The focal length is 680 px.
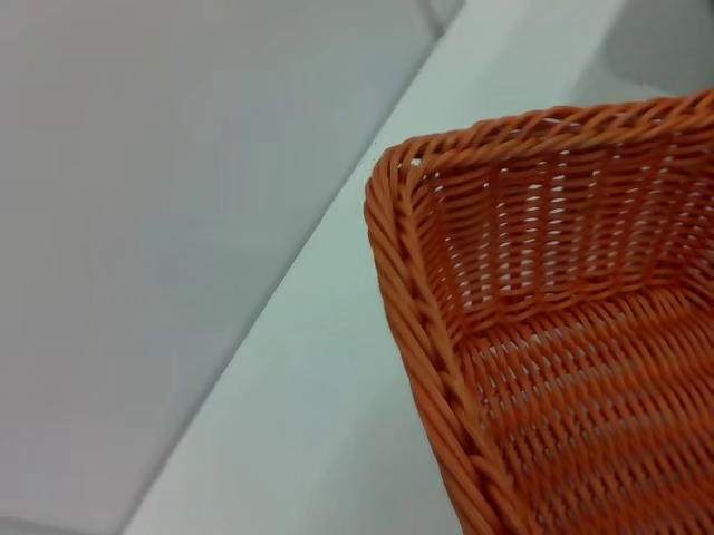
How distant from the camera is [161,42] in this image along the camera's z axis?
33.0cm

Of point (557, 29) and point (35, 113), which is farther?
point (557, 29)

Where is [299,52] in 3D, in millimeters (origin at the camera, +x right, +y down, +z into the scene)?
(-31, -136, 426)

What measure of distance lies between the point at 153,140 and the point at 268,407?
192 millimetres

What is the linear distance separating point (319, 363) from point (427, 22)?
0.271 meters

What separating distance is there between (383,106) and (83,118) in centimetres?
25.7

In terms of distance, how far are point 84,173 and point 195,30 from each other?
0.092m

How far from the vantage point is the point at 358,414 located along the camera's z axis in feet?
1.365

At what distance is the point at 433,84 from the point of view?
51.9 centimetres

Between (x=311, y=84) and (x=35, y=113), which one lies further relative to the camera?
(x=311, y=84)

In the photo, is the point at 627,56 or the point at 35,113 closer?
the point at 35,113

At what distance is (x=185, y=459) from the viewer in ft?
1.514

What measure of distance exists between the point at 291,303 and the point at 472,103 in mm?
196

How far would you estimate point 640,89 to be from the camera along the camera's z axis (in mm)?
445

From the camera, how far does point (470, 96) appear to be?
0.499 meters

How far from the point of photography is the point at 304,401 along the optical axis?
43.8 centimetres

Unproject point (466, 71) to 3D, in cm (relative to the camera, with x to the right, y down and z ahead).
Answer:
(8.8, -14.9, 51.0)

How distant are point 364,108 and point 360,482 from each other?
262 millimetres

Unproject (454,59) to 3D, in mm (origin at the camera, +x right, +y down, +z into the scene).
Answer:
(80, -161, 520)

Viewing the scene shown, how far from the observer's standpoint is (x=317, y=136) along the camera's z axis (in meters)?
0.467

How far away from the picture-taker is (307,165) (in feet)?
1.544
